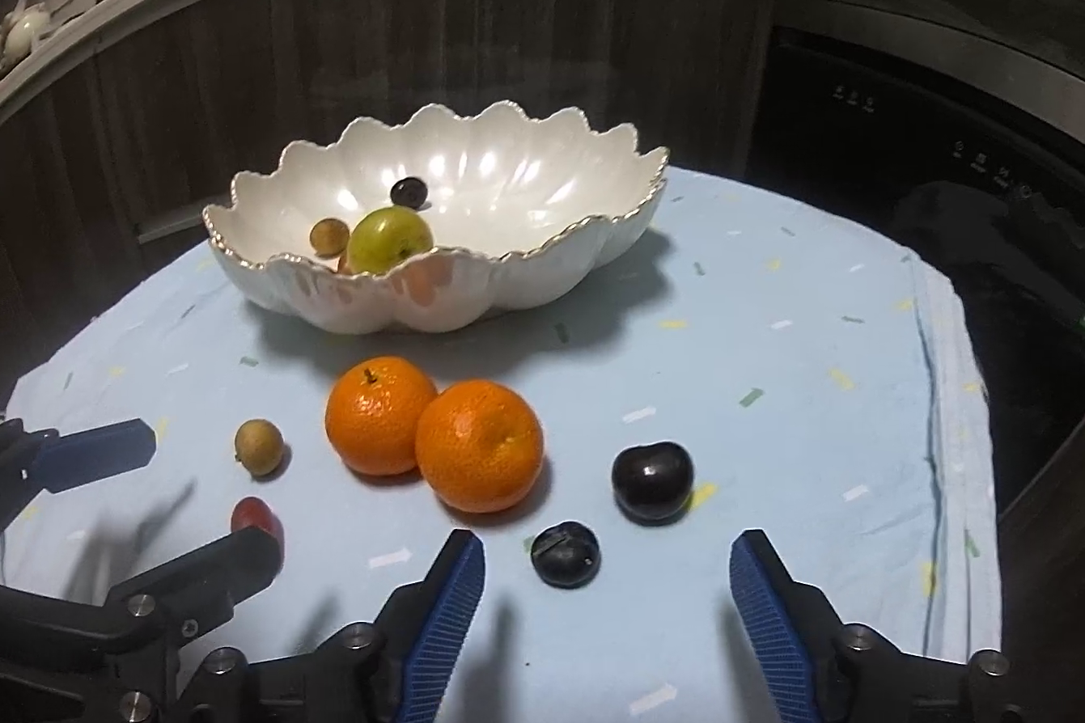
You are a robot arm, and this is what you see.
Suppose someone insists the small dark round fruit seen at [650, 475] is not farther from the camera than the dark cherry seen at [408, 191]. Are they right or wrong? right
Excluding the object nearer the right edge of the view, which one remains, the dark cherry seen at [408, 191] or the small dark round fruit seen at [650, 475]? the dark cherry
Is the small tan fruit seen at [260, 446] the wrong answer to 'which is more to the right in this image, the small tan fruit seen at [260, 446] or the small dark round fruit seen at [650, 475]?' yes
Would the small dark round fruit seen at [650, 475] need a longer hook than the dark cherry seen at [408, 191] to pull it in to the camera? no
